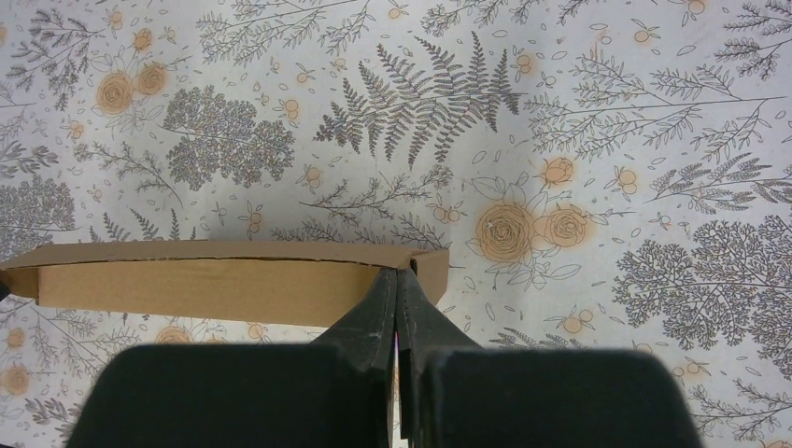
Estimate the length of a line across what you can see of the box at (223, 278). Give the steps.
Physical size ~ 3.7 cm
Opposite edges: (222, 318), (224, 241)
Apparent size = sqrt((224 - 222)**2 + (318 - 241)**2) = 77 px
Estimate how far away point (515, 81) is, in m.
0.29
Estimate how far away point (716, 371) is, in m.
0.26
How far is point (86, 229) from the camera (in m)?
0.37
